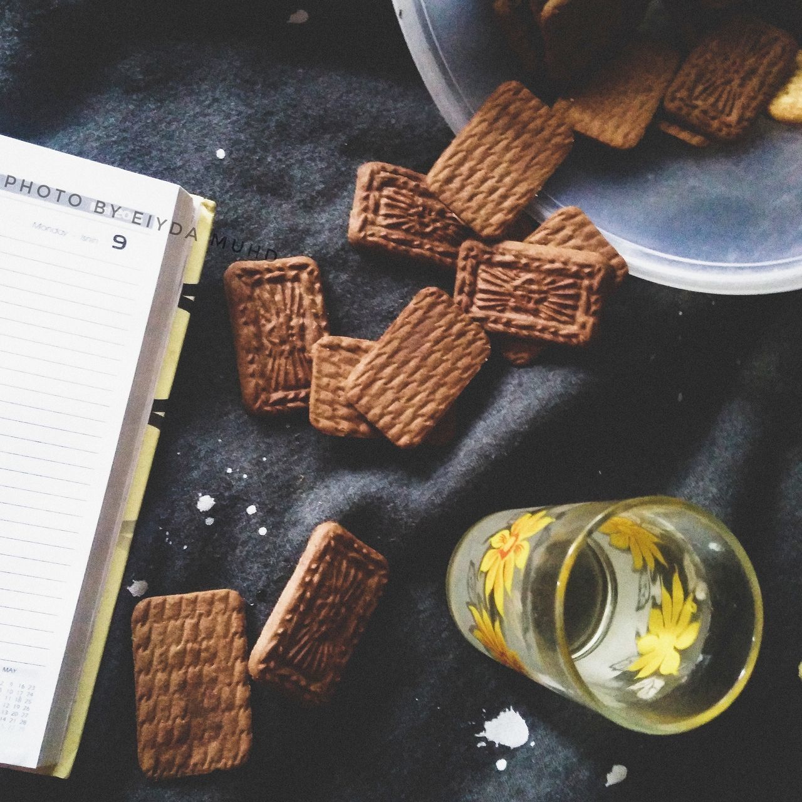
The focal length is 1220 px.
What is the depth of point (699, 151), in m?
0.405
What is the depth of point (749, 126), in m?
0.396
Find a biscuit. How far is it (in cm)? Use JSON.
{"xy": [192, 683], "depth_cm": 39.7}
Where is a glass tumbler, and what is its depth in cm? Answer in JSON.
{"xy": [614, 606], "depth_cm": 37.6}
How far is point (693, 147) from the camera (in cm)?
40.6
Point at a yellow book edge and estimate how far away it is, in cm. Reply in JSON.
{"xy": [131, 507], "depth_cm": 40.1}
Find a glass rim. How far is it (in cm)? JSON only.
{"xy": [564, 638], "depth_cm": 33.5}
